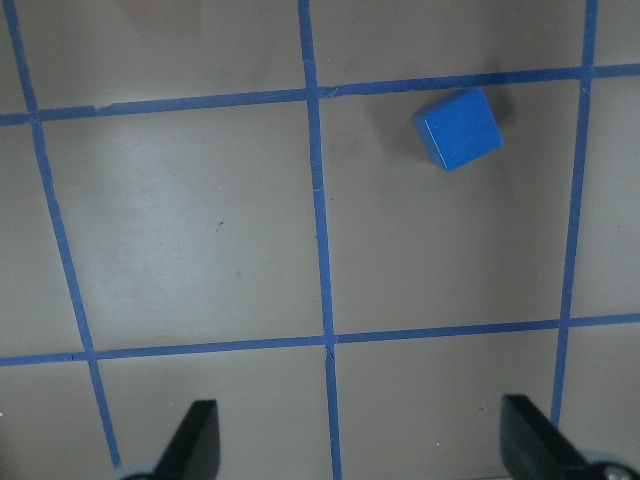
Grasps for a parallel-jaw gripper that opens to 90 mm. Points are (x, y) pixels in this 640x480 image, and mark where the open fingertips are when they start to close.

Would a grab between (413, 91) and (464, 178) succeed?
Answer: Yes

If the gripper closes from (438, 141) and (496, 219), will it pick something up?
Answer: No

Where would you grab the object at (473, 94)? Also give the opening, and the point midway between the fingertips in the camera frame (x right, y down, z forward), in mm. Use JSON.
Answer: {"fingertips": [[414, 148], [492, 108]], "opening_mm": 72, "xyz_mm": [110, -94, 392]}

